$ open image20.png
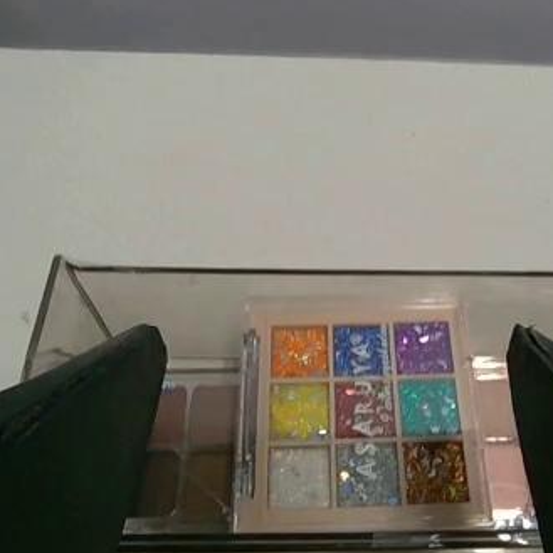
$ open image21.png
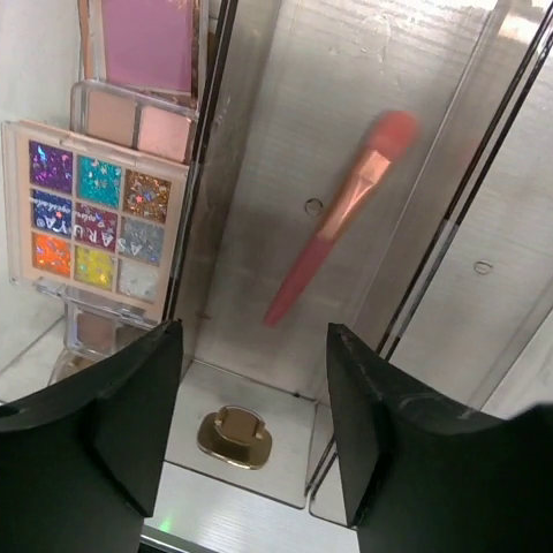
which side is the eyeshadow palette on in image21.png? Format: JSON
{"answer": "left"}

